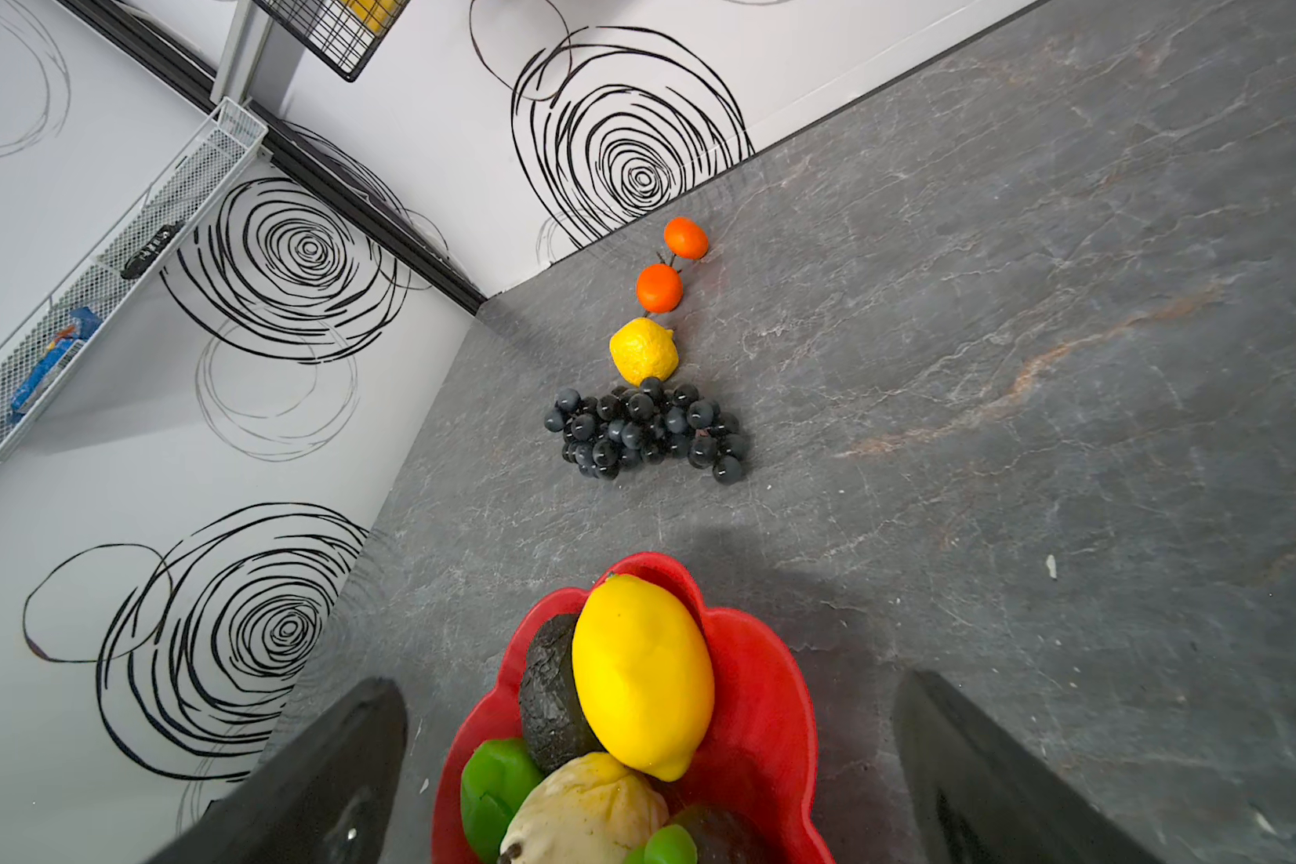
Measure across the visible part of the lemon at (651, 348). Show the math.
Real size ≈ 5.1 cm
Edges: (613, 358), (673, 343)
Size in pixels = √((673 - 613)² + (358 - 343)²) = 62 px
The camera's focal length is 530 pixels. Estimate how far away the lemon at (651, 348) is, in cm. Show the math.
Depth = focal length · real size / size in pixels = 530 · 5.1 / 62 = 43.6 cm
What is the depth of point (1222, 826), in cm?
15.9
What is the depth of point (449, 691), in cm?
44.1
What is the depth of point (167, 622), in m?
0.63
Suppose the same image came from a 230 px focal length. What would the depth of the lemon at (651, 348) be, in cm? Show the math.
Depth = focal length · real size / size in pixels = 230 · 5.1 / 62 = 18.9 cm
